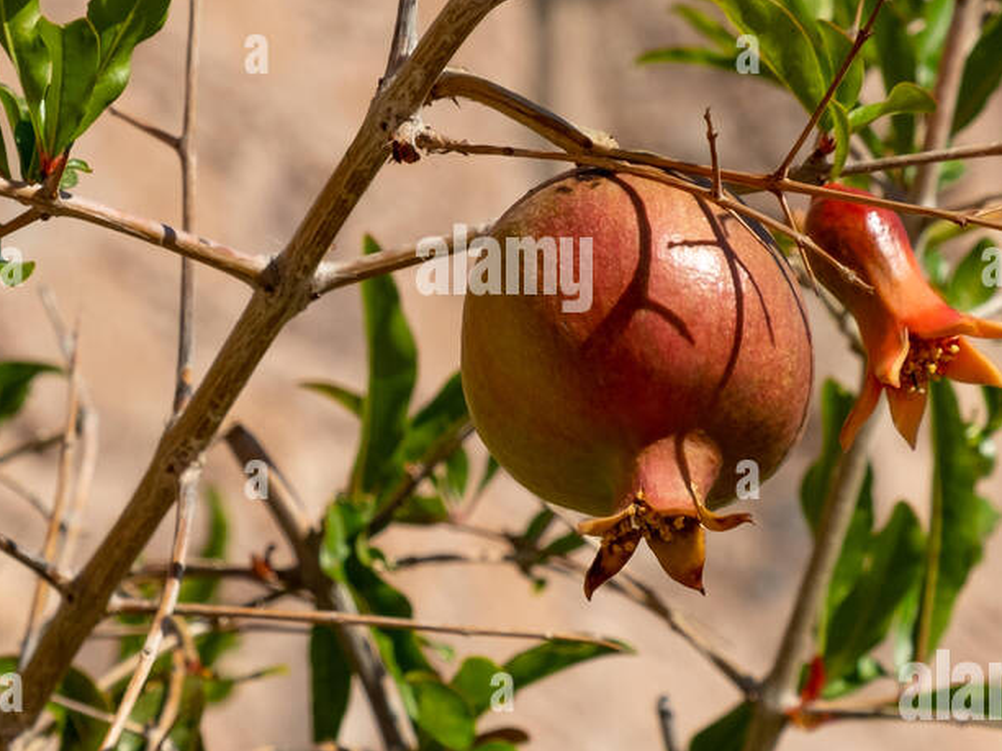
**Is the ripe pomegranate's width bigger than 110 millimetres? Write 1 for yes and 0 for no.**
0

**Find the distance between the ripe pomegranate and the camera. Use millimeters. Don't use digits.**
five hundred fifty-five millimetres

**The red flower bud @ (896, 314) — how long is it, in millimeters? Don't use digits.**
sixty-one millimetres

